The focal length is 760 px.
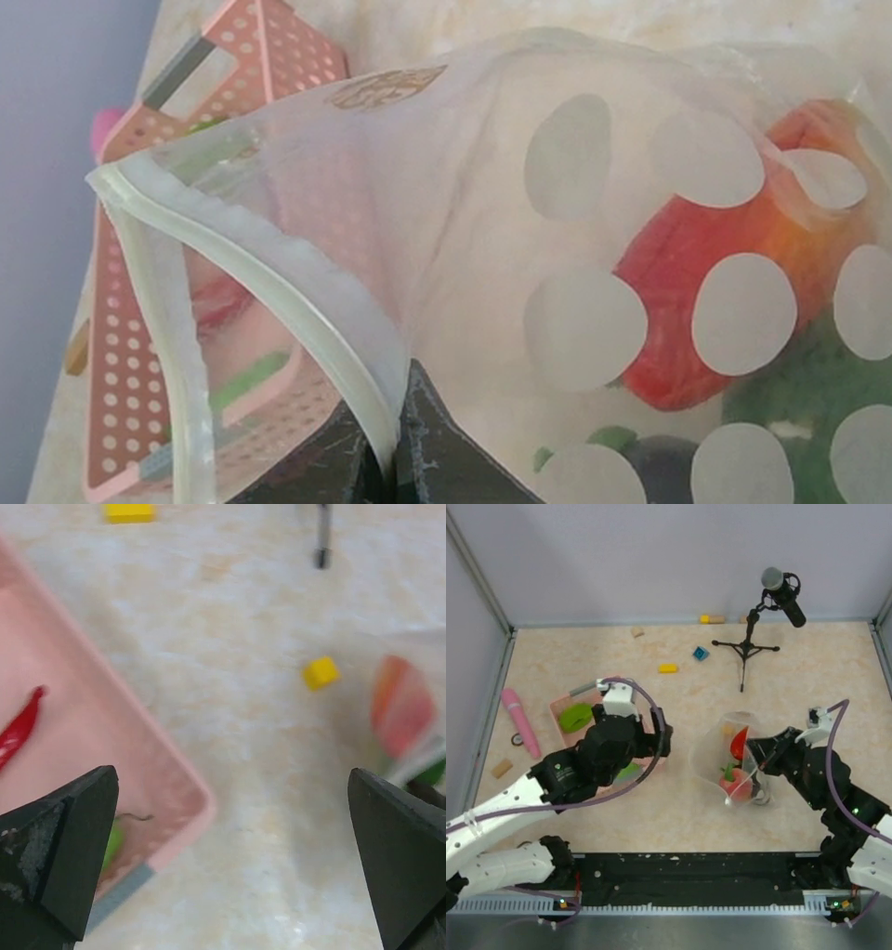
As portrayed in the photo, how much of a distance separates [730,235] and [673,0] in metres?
0.22

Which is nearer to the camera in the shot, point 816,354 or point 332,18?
point 816,354

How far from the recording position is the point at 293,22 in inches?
19.99

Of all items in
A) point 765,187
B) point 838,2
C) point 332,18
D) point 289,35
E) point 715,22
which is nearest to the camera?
point 765,187

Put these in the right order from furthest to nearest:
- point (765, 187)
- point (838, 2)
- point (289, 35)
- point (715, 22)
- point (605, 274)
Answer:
point (289, 35)
point (715, 22)
point (838, 2)
point (765, 187)
point (605, 274)

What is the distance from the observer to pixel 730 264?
19.3cm

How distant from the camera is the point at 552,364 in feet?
0.57

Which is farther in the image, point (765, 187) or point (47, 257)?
point (47, 257)

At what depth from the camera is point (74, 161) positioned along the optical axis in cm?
79.6

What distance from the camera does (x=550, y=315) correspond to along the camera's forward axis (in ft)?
0.58

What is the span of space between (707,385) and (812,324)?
0.04m

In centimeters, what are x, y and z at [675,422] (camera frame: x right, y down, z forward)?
(5.3, 3.9, 17.7)

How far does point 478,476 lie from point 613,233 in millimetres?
112

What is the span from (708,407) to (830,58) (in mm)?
193

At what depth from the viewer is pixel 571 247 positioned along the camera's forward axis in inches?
7.32

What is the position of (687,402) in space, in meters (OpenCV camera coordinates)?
(0.056, 0.035, 0.180)

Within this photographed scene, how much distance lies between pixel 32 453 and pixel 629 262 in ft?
2.48

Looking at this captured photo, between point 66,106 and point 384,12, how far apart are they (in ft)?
1.47

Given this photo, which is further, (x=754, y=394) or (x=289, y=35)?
(x=289, y=35)

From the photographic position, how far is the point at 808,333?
7.75 inches

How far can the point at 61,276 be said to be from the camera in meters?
0.78

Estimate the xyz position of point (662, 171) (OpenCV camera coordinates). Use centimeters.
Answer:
(5.6, -2.1, 19.9)

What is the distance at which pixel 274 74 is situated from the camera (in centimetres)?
45.6
